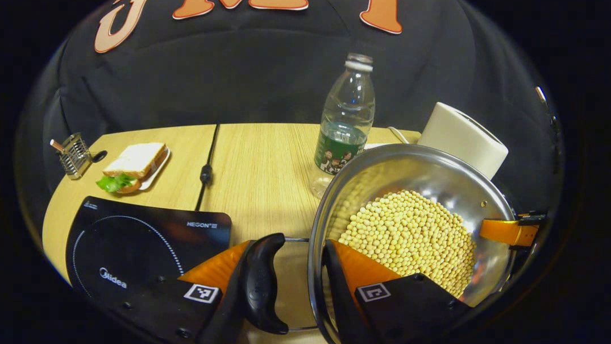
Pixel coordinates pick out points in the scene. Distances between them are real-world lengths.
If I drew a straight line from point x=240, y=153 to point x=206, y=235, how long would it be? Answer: The distance is about 0.221 m.
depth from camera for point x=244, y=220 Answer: It's about 0.228 m away.
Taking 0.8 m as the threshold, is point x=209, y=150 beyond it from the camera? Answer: No
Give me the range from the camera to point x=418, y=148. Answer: Maybe 0.190 m.
